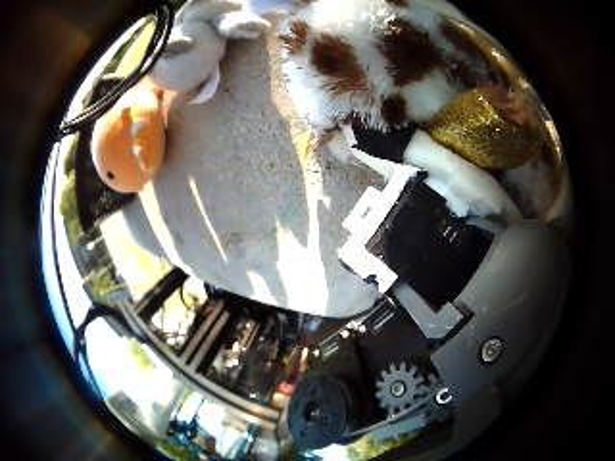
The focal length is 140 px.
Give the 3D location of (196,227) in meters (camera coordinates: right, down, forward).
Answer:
(-0.145, 0.001, 0.166)

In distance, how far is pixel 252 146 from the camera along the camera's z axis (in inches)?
4.18

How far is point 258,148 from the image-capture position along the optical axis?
10.6 centimetres

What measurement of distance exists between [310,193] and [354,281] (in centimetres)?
10.5

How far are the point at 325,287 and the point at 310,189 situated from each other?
0.11 m

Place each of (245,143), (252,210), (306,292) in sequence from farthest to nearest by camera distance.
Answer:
(306,292) > (252,210) > (245,143)

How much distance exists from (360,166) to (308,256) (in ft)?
0.31

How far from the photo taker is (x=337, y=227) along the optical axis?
0.406 ft

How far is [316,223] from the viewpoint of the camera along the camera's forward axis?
0.13 m

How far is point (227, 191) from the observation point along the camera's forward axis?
130mm

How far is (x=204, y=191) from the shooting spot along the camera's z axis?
0.14 m

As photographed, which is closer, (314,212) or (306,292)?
(314,212)

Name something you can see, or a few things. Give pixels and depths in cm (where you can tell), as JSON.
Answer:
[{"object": "soft grey toy", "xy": [191, 54]}, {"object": "tabletop", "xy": [250, 202], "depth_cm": 13.1}, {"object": "round orange toy", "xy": [129, 148]}]

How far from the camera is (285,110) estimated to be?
0.291 feet

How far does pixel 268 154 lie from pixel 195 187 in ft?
0.33

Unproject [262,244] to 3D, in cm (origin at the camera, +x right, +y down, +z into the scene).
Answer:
(-4.7, 2.0, 15.3)

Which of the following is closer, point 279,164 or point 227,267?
point 279,164

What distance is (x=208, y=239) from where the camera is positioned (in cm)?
17.1
